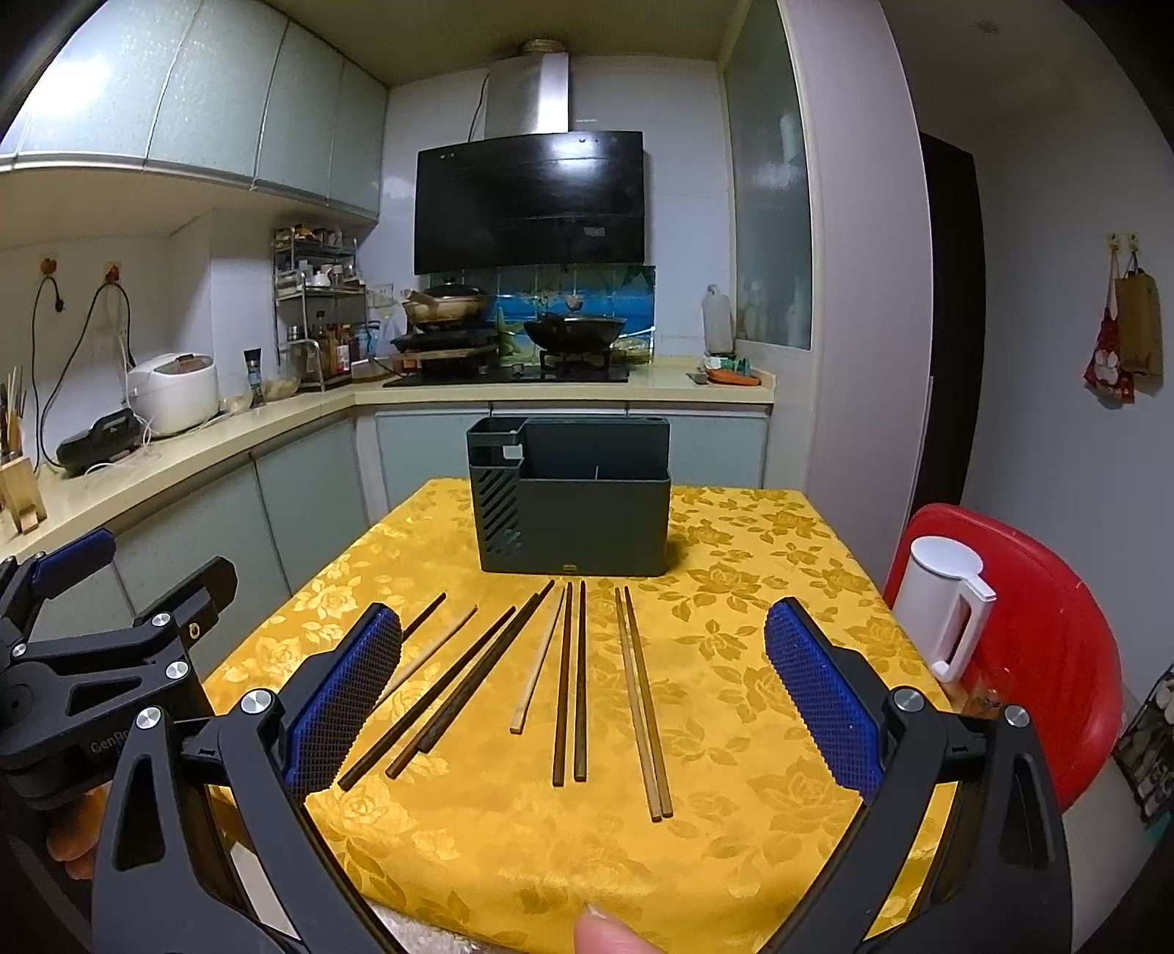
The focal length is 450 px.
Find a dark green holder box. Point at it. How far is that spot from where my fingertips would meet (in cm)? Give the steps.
Where the fingertips would meet: pixel (586, 606), depth ≈ 12.9 cm
Dark green holder box: pixel (569, 494), depth ≈ 45.9 cm
Ahead = object depth - fingertip depth = 45.9 - 12.9 = 33.0 cm
Right of the fingertips ≈ -1.5 cm
Down from the fingertips ≈ -2.3 cm
Distance = sqrt(ahead^2 + right^2 + down^2) = sqrt(33.0^2 + (-1.5)^2 + (-2.3)^2) = 33.1 cm
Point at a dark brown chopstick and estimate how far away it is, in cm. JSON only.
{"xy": [442, 684], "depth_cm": 32.6}
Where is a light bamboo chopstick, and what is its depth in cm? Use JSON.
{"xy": [544, 643], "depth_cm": 37.9}
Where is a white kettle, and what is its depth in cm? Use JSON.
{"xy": [943, 584], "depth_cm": 47.9}
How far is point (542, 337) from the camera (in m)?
1.297
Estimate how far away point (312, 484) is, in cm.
103.4
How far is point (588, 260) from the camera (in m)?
1.421
